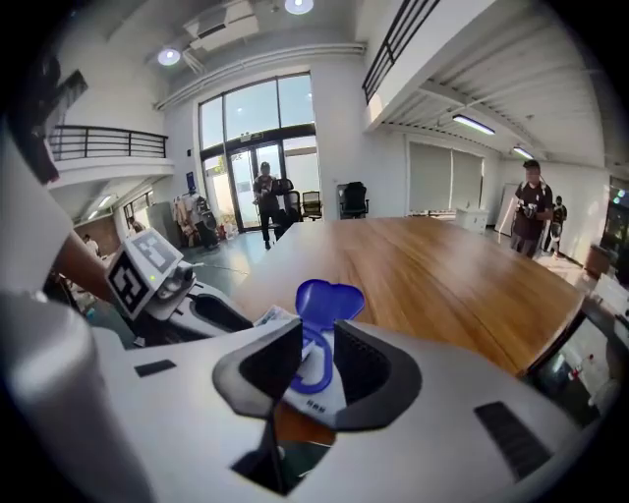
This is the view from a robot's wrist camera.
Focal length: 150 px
- From where this photo was taken, how far away is the raised lid seen at column 329, row 300 in meters? Just the number.
= 0.21
- Find the depth of point column 363, row 142. Answer in meters. Just the number.
= 3.19
- Point column 363, row 142 from the raised lid seen at column 329, row 300, distance in meters? Just the number.
= 4.19
